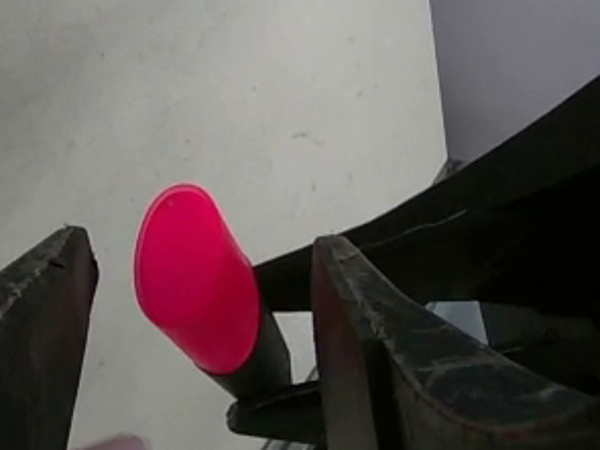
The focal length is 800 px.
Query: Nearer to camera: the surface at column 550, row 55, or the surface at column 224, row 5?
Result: the surface at column 224, row 5
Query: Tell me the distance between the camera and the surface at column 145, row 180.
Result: 33.9 centimetres
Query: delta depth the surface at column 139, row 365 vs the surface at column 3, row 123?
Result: 8.3 centimetres
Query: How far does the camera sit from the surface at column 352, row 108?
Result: 52.2 centimetres
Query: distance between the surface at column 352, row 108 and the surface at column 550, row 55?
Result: 24.5 centimetres
